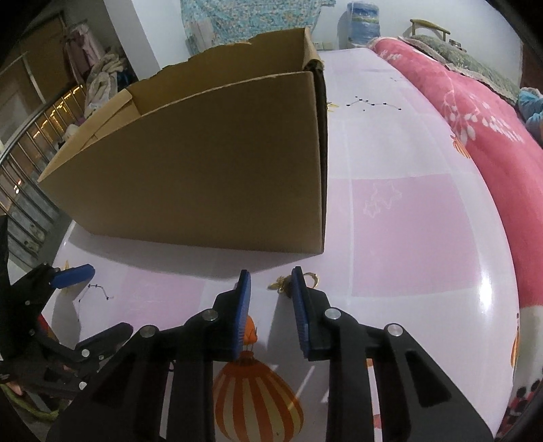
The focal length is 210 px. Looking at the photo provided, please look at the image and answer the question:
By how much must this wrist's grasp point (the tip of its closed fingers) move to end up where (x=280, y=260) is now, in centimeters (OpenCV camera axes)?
(0.6, -1.2, 1.0)

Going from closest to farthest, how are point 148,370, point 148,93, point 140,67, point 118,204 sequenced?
point 148,370 < point 118,204 < point 148,93 < point 140,67

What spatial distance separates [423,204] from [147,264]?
0.770ft

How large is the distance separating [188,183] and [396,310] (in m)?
0.133

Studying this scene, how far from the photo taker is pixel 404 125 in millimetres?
180

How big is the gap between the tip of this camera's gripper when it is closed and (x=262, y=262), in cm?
1.8

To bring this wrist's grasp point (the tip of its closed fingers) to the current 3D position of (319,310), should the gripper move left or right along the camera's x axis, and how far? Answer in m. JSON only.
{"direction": "right", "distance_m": 0.020}

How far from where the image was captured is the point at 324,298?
3.61 inches

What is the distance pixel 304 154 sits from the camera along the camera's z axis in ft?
0.220

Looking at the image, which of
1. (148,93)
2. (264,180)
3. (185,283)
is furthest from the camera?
(148,93)

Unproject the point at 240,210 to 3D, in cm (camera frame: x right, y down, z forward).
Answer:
(-1.4, -0.7, 10.4)

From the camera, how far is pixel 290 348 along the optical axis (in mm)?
107

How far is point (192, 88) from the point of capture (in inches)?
9.38

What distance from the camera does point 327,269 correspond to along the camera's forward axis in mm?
129

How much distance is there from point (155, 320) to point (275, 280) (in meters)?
0.099

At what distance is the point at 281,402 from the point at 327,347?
63 mm

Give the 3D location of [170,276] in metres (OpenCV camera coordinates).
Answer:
(-0.079, 0.041, 0.151)

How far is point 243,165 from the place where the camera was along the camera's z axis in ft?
0.248

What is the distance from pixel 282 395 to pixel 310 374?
21 mm

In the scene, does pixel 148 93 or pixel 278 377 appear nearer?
pixel 278 377

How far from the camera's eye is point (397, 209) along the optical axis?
136mm

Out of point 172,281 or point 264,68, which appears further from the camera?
point 264,68

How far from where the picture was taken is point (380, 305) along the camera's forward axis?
0.106m

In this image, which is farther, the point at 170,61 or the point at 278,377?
the point at 170,61

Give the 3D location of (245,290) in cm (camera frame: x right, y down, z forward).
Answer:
(-1.2, 3.2, 10.0)

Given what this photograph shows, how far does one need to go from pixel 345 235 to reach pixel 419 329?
0.269 feet

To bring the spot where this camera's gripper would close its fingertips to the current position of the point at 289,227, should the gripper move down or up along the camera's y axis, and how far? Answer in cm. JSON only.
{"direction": "up", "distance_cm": 3.5}
